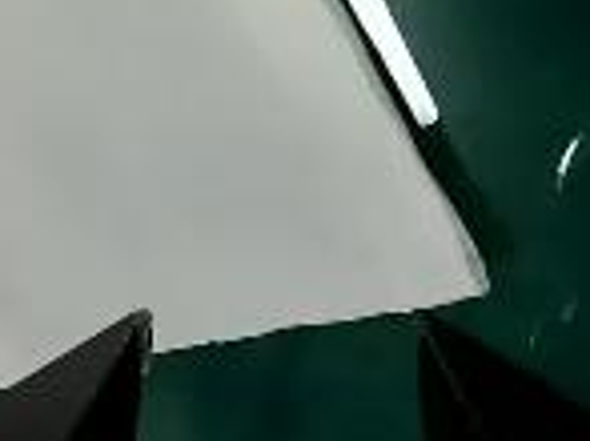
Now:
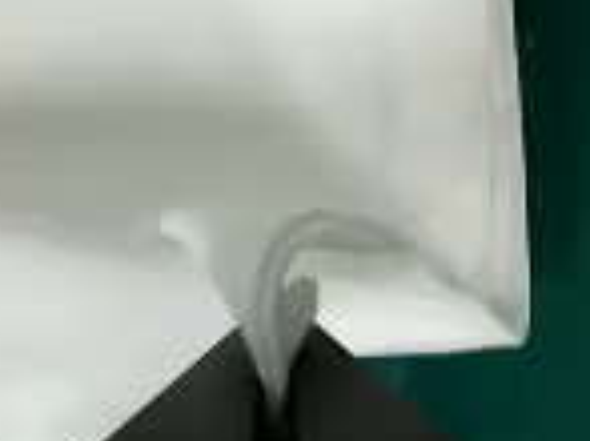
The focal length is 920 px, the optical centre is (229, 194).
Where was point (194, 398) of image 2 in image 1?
on the gripper
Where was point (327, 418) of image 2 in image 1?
on the gripper
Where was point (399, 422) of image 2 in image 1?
on the gripper
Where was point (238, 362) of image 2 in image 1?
on the gripper
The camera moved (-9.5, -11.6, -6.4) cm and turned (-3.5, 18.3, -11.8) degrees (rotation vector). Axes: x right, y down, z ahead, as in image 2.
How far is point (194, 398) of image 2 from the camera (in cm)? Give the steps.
Match in image 1: it moves with the camera, so can't triangulate
Depth by eye ~ 12.6 cm
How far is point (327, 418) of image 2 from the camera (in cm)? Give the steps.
Match in image 1: it moves with the camera, so can't triangulate
Depth by eye ~ 12.3 cm
